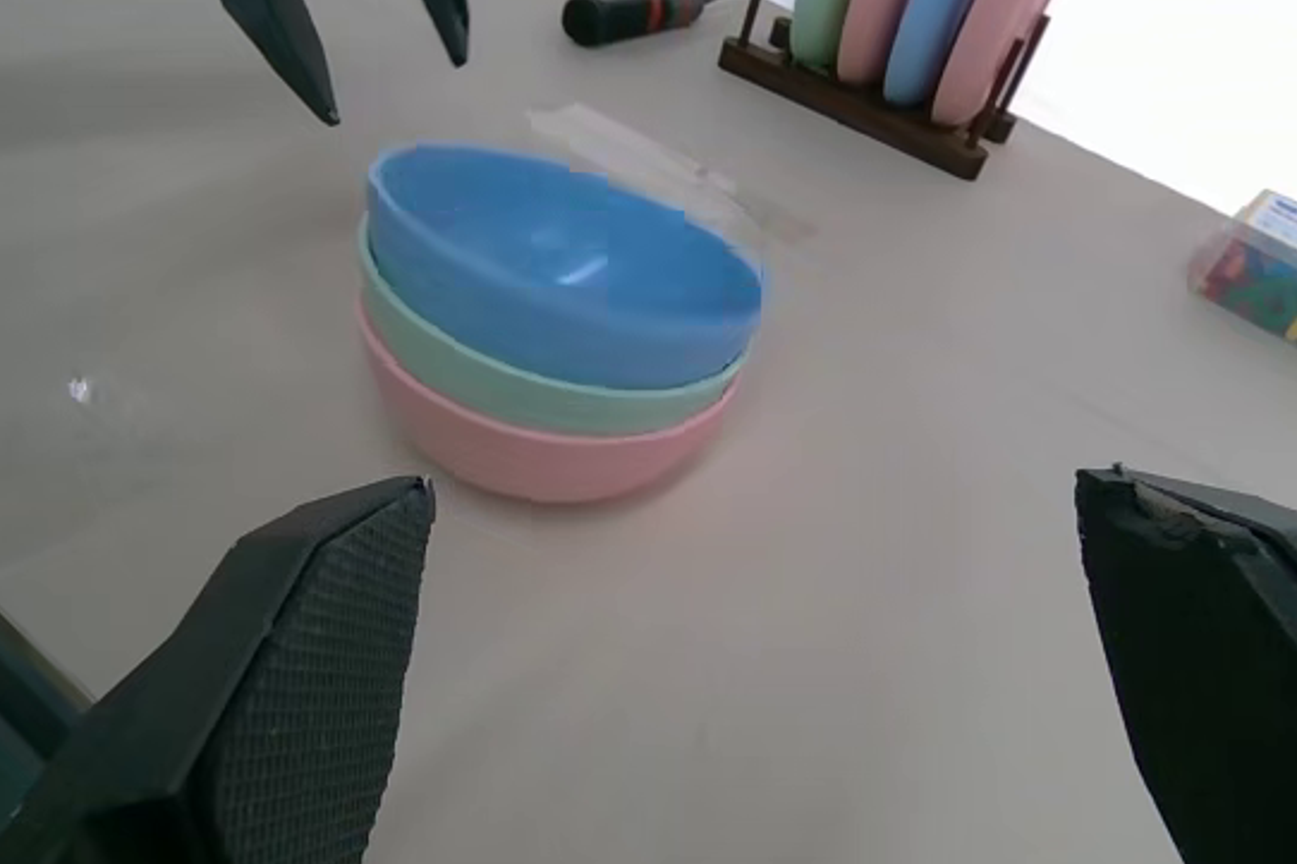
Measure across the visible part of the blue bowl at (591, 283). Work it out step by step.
Real size ≈ 12.2 cm
Endpoints: (369, 205), (748, 339)
Size in pixels = √((748 - 369)² + (339 - 205)²) = 402 px
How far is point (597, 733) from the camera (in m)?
0.265
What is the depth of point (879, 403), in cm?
41.9
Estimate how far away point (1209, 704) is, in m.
0.074
